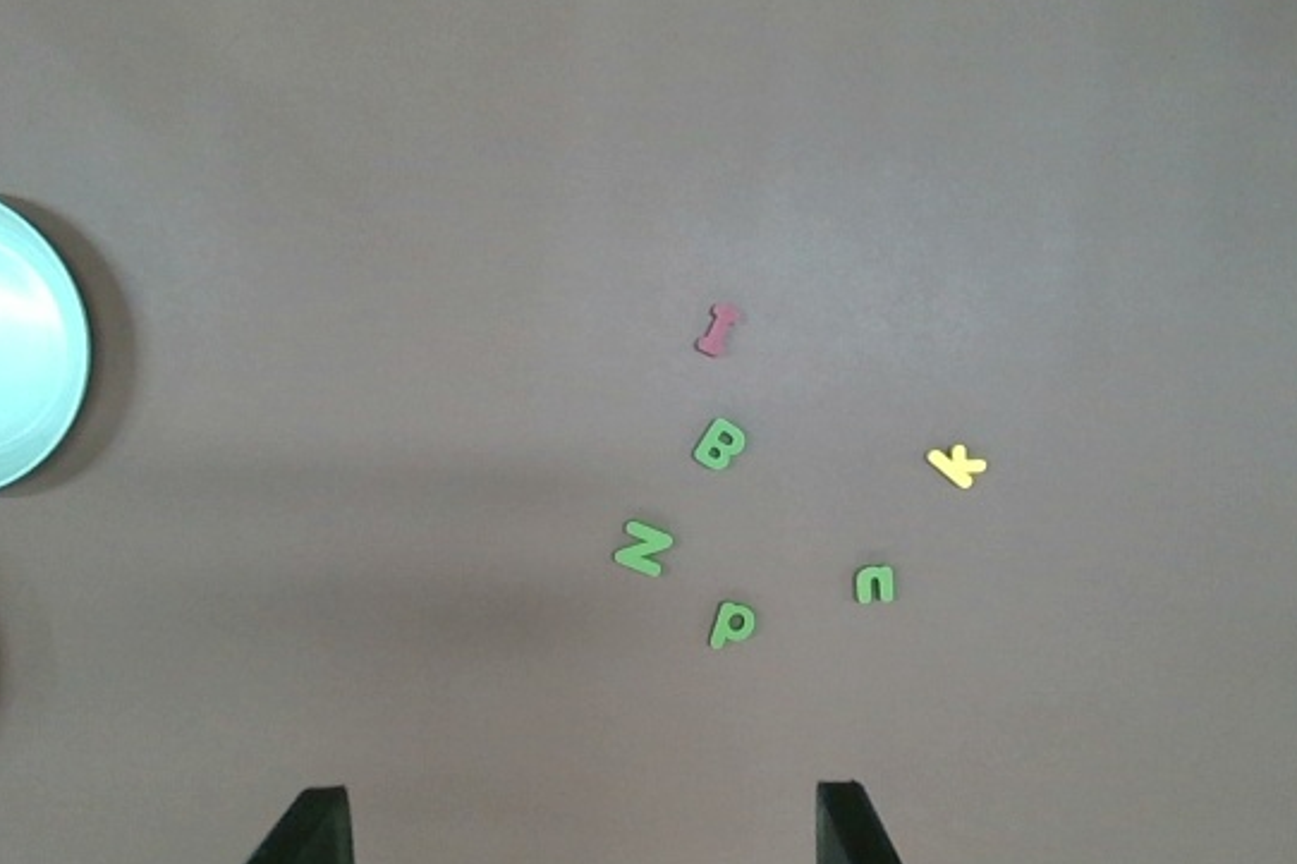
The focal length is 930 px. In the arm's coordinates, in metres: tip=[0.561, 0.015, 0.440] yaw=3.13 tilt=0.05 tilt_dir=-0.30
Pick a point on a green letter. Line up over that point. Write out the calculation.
Green letter: at (723, 441)
Going straight down, the gripper lands at: (653, 492)
Offset right in the picture ≈ 0.046 m
Offset up in the picture ≈ 0.034 m
Picture right, in the arm's axes = (cos(yaw), sin(yaw)) = (cos(3.13), sin(3.13)) = (-1.000, 0.012)
Picture up, in the arm's axes = (-sin(yaw), cos(yaw)) = (-0.012, -1.000)
Move = offset right * picture right + offset up * picture up = 0.046 * (-1.000, 0.012) + 0.034 * (-0.012, -1.000) = (-0.046, -0.033) m
New position = tip + move = (0.561, 0.015) + (-0.046, -0.033) = (0.515, -0.018) m
Distance to move = sqrt((-0.046)^2 + (-0.033)^2) = 0.057 m
Lined up already (within 0.02 m)? 0.057 >= 0.02, so no
